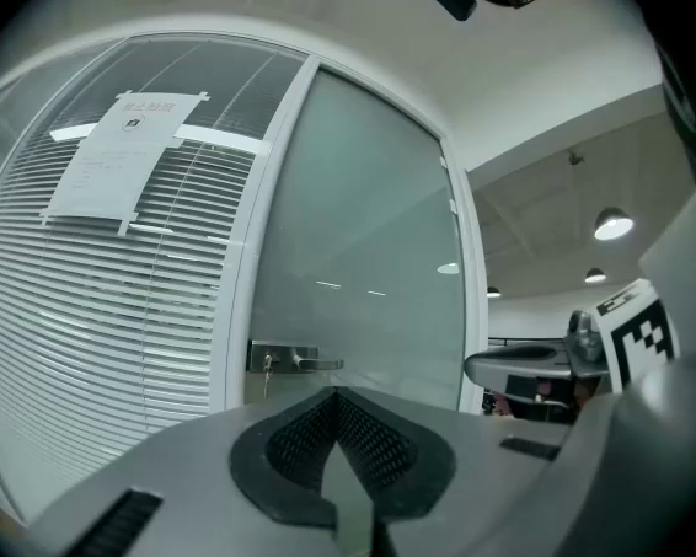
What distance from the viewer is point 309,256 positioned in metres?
0.466

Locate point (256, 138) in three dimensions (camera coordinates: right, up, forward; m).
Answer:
(-0.226, 0.367, 0.387)

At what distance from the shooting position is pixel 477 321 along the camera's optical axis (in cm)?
74.6

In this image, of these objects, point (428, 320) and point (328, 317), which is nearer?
point (328, 317)

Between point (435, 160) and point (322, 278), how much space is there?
89.8 cm

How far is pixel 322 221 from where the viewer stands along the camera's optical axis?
49.8cm

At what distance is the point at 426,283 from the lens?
669 mm

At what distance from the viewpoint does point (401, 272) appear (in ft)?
2.010

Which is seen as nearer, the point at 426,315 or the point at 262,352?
the point at 262,352

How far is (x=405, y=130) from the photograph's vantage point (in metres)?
0.775

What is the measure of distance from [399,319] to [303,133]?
67.1 centimetres

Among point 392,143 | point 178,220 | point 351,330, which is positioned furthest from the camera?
point 392,143

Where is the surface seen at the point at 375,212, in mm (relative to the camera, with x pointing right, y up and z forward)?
(91, 217, 593)

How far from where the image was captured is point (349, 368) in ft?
1.552

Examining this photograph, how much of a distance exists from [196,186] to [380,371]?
0.686 meters

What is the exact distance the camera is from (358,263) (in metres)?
0.536

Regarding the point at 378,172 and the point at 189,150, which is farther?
the point at 378,172

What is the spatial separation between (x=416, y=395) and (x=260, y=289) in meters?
0.629

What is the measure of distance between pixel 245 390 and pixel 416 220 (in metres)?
0.764

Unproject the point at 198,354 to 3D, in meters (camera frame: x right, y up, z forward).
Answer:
(-0.297, -0.149, 0.285)

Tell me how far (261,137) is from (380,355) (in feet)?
2.290

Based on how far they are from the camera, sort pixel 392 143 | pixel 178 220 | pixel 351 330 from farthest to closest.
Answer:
pixel 392 143 > pixel 351 330 > pixel 178 220

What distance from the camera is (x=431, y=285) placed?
681 millimetres
